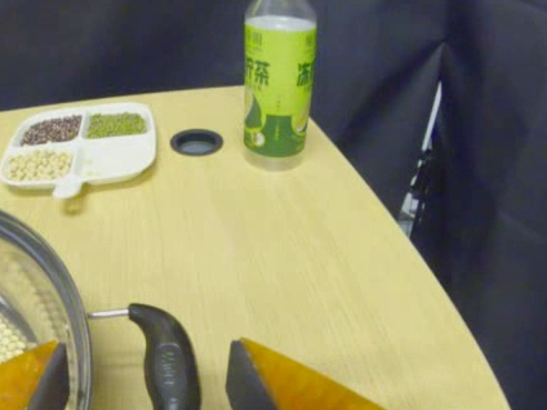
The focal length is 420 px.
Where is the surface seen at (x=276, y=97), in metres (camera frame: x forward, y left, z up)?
(0.341, -0.006, 0.102)

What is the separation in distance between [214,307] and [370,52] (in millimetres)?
632

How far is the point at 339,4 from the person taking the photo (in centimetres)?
64.0

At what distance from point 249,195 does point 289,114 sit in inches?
3.42

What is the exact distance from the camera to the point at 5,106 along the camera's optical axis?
56.6 cm

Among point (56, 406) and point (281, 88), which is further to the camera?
point (281, 88)

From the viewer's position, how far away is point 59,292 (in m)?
0.16

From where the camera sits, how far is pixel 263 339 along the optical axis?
244mm

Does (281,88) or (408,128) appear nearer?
(281,88)

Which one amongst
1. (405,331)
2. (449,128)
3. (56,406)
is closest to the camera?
(56,406)

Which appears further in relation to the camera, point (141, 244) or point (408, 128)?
point (408, 128)

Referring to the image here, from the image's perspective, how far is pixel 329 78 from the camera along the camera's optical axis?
2.364 ft

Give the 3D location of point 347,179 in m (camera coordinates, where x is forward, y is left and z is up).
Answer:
(0.388, -0.071, 0.026)

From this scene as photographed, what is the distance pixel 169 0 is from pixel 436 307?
1.939 ft

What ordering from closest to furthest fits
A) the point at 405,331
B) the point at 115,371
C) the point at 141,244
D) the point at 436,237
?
the point at 115,371 < the point at 405,331 < the point at 141,244 < the point at 436,237

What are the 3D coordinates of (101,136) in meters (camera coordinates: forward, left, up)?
(0.405, 0.179, 0.084)

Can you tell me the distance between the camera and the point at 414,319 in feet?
0.87

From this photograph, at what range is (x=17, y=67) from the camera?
53.5 cm

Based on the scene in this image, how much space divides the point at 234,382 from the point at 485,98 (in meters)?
0.68

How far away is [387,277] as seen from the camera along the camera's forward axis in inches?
11.53

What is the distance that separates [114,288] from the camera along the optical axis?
0.26 meters

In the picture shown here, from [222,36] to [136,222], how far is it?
0.46 meters

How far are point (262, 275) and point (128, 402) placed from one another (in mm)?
133
